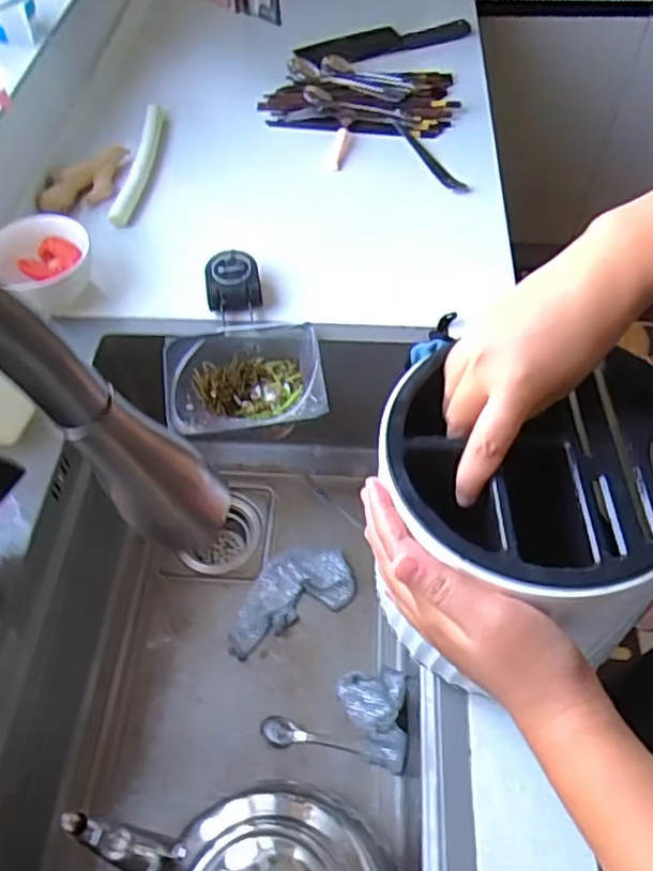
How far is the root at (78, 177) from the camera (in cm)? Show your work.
Opposite edges: (36, 201), (128, 161)
Physical size ~ 13.3 cm
Size in pixels = sqrt((128 - 36)**2 + (201 - 161)**2) = 100 px
Focal length ~ 650 px
Depth = focal length * physical size / size in pixels = 650 * 13.3 / 100 = 86.5 cm
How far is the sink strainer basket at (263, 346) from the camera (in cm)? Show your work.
Opposite edges: (164, 388), (322, 367)
Physical size ~ 17.0 cm
Size in pixels = sqrt((322 - 164)**2 + (388 - 367)**2) = 159 px
Depth = focal length * physical size / size in pixels = 650 * 17.0 / 159 = 69.5 cm
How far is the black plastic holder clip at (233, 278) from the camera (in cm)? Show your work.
Opposite edges: (233, 250), (233, 312)
Physical size ~ 7.1 cm
Size in pixels = 312 - 250 = 62 px
Depth = focal length * physical size / size in pixels = 650 * 7.1 / 62 = 74.4 cm
